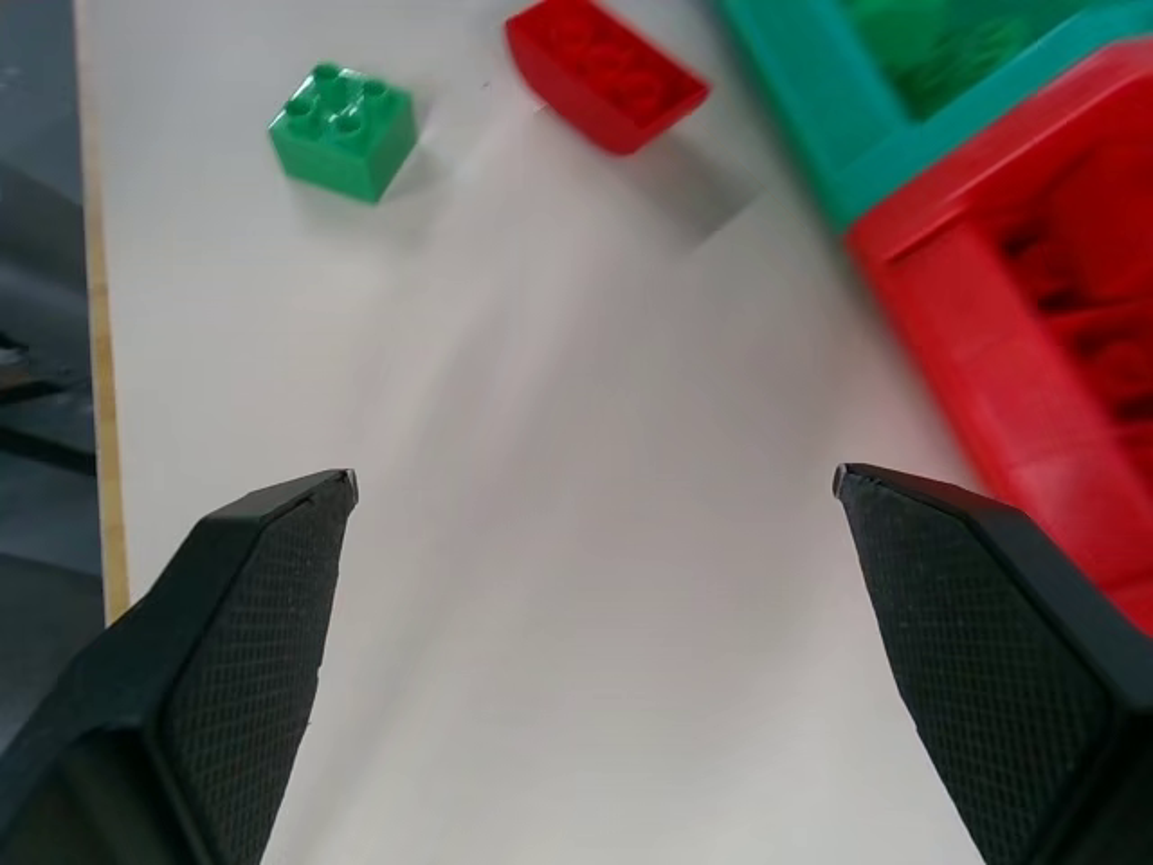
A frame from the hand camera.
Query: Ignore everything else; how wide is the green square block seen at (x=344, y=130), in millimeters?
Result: 40 millimeters
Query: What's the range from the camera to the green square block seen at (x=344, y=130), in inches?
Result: 8.4 inches
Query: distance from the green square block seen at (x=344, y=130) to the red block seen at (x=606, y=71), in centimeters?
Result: 8.4 centimeters
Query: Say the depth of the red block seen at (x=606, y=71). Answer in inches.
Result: 8.8 inches
